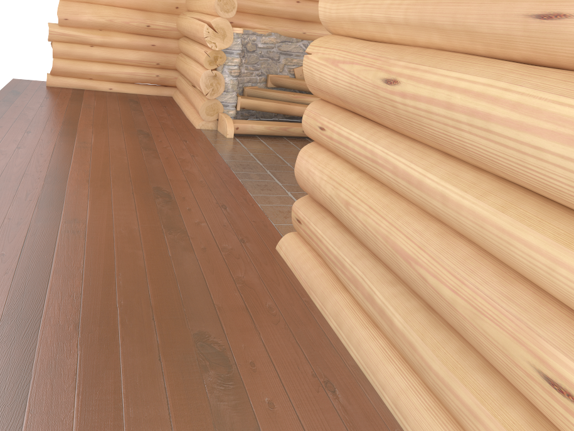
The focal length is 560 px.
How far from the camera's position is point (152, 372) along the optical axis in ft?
8.82

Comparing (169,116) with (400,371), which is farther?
(169,116)

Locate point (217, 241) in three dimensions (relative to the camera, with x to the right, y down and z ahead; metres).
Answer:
(-0.54, 0.20, 4.33)

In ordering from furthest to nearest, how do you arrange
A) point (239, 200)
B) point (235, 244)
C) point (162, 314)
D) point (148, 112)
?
point (148, 112) → point (239, 200) → point (235, 244) → point (162, 314)

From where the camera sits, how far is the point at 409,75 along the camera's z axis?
2.66 metres

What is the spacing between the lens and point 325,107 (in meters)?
3.85

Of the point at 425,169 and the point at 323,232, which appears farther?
the point at 323,232

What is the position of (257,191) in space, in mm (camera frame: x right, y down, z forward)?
(-303, -249, 5717)

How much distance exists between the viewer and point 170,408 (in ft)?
8.09

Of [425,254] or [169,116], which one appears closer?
[425,254]

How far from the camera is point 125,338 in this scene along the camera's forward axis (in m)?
2.93

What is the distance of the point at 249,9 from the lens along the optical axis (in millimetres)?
9138

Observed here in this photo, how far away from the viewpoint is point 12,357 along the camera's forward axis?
266 cm

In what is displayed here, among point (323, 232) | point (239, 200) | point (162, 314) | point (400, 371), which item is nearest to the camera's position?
point (400, 371)

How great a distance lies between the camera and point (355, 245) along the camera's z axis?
3.38 metres

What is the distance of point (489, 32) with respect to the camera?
2282 millimetres

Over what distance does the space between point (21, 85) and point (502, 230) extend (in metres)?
10.2

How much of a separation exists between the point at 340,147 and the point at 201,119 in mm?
5386

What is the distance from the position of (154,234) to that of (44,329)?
148 centimetres

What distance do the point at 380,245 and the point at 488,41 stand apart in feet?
3.58

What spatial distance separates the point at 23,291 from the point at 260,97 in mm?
6513

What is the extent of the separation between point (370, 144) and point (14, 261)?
238 cm

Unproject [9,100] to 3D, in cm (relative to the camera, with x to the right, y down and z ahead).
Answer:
(-431, -178, 860)
